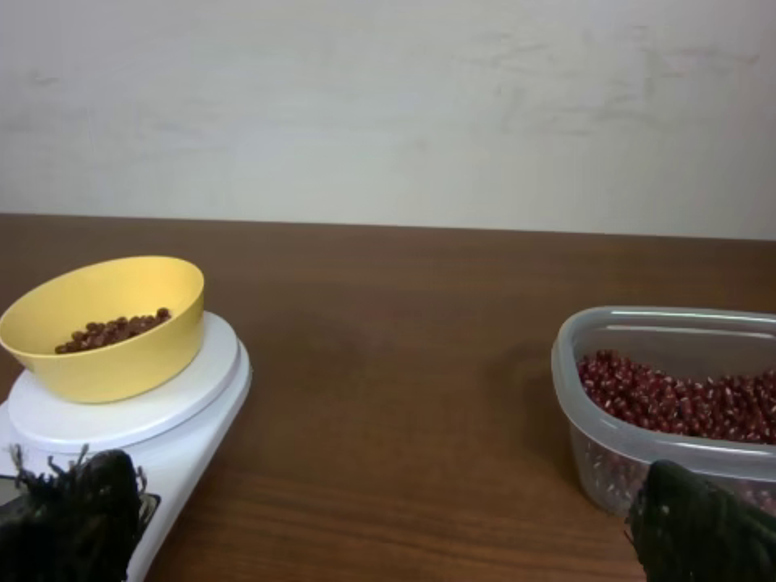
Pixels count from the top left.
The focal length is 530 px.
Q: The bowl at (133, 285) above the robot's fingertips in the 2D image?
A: Yes.
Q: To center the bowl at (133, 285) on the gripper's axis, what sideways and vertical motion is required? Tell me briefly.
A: Move the gripper 19.1 cm left and 8.4 cm down.
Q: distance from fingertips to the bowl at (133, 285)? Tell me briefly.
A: Estimated at 34.4 cm.
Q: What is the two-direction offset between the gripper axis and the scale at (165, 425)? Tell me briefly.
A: The gripper should go 13.4 cm left and 12.7 cm down.
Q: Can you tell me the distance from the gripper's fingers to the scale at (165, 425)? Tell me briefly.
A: 25.2 cm away.
